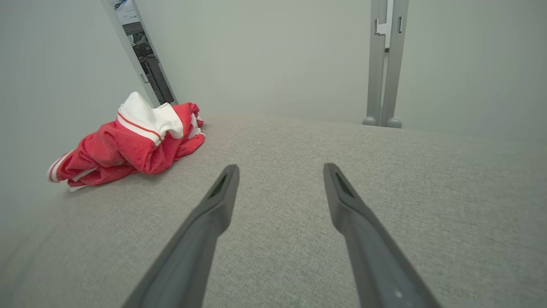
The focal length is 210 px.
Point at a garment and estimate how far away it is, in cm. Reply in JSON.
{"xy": [128, 141], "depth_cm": 29.5}
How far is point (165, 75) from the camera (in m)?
1.040
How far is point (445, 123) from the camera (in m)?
0.542
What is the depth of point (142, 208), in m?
0.275
